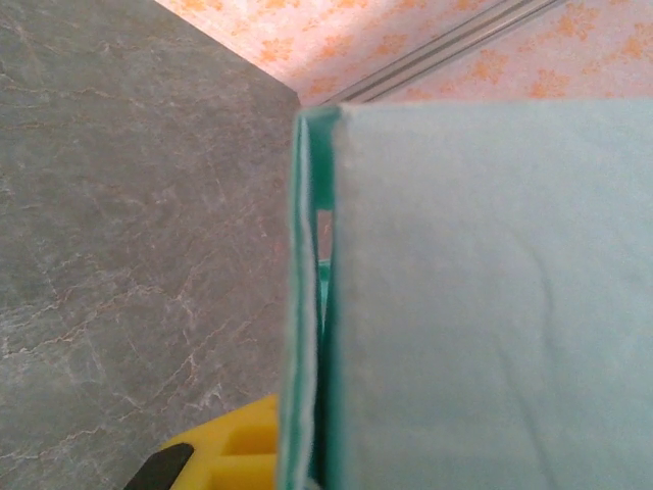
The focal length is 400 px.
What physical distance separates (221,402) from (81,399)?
10.6 cm

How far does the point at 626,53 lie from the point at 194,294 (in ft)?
2.109

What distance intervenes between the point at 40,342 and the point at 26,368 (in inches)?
0.55

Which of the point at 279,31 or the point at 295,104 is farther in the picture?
the point at 295,104

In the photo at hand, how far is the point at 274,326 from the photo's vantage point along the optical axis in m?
0.385

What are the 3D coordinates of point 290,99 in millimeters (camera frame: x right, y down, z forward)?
(-48, -224, 614)

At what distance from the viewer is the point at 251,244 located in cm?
39.7

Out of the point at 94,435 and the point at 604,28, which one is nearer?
the point at 94,435

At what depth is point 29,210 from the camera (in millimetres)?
221

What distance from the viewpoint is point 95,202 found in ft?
0.853

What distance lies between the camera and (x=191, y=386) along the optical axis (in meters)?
0.277

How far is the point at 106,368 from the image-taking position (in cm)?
22.9

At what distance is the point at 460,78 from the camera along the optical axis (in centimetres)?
64.0

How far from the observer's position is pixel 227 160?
16.08 inches

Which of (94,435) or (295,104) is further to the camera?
(295,104)

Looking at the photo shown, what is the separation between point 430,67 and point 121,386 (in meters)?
0.628

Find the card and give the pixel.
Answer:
(490, 296)

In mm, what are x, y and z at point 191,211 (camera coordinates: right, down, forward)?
(-109, -29, 336)
